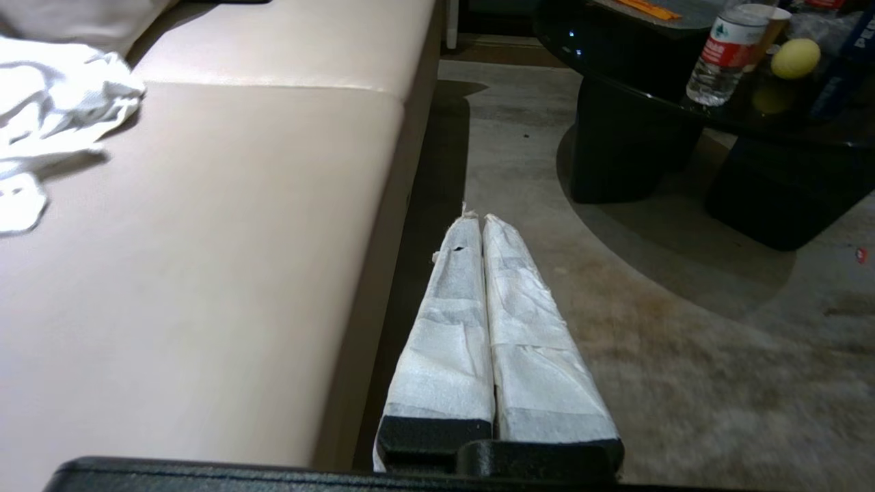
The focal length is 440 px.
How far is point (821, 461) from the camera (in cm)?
73.1
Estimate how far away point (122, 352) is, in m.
0.34
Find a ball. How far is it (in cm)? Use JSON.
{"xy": [795, 57], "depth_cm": 75.2}
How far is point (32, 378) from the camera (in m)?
0.33
